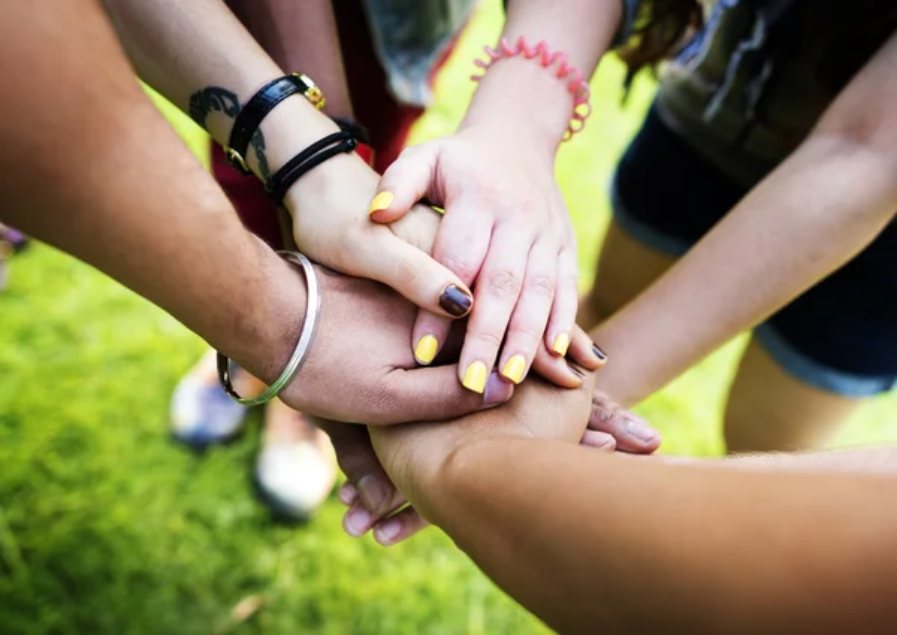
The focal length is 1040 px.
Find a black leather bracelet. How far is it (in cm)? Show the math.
Position in the image: (262, 111)
Opposite edges: (224, 153), (304, 75)
Apparent span = √((304 − 224)² + (153 − 75)²) = 112 px
True span ≈ 5.7 cm
Depth = focal length × true span / apparent span = 1040 × 5.7 / 112 = 52.9 cm
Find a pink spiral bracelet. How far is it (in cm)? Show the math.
Position in the image: (547, 63)
Opposite edges: (486, 47), (591, 106)
Apparent span = √((591 − 486)² + (106 − 47)²) = 120 px
True span ≈ 6.6 cm
Depth = focal length × true span / apparent span = 1040 × 6.6 / 120 = 57.2 cm
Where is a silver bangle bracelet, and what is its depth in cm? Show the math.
Position in the image: (299, 347)
Opposite edges: (248, 405), (316, 272)
Apparent span = √((316 − 248)² + (405 − 272)²) = 149 px
True span ≈ 7.0 cm
Depth = focal length × true span / apparent span = 1040 × 7.0 / 149 = 48.9 cm
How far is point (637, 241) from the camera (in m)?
0.75
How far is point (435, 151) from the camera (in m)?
0.54
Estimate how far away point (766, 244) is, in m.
0.55
